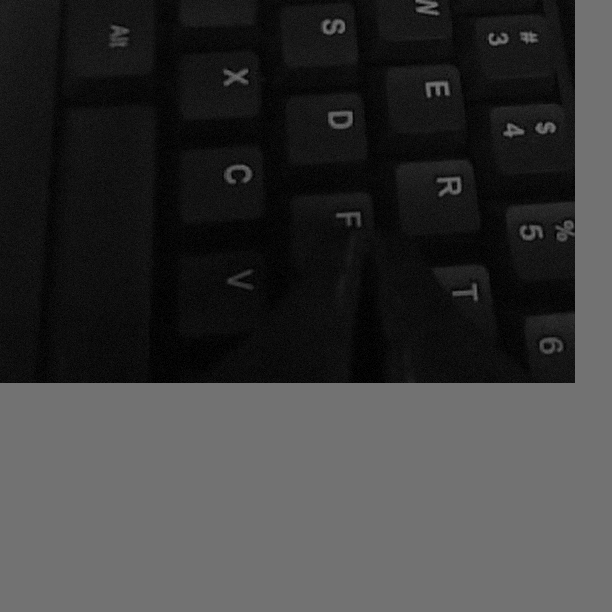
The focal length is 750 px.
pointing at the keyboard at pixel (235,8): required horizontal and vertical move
left 2.4 cm, up 4.2 cm
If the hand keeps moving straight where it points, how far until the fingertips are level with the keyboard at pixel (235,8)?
~4.4 cm
